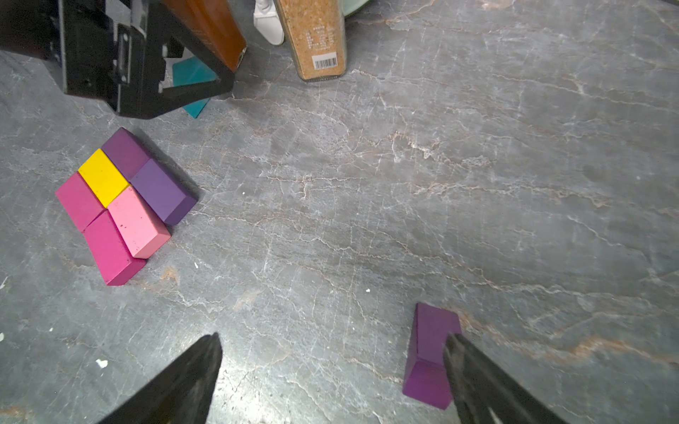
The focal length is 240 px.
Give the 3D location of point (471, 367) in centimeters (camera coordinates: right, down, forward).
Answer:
(4.7, 4.9, 8.0)

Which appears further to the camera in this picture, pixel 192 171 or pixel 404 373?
pixel 192 171

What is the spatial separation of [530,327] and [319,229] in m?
0.163

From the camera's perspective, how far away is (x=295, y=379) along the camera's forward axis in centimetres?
17.4

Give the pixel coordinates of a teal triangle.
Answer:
(192,74)

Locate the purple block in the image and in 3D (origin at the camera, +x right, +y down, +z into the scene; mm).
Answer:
(429,348), at (60, 80, 147)

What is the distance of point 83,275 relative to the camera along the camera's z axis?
22.4 cm

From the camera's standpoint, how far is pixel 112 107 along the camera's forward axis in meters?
0.151

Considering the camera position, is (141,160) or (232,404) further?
(141,160)

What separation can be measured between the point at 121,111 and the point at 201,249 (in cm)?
11.3

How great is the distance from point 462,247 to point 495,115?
11.5 cm

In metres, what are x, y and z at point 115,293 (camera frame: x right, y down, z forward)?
(-0.196, 0.070, 0.214)

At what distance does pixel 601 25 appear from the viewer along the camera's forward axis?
214 millimetres

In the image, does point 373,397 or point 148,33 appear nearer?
point 148,33

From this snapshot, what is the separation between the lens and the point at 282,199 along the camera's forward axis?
21.4 centimetres

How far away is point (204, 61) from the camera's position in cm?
17.3

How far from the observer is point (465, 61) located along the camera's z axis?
0.224 m

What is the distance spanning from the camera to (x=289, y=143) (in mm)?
229

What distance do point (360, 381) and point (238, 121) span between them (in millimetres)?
242
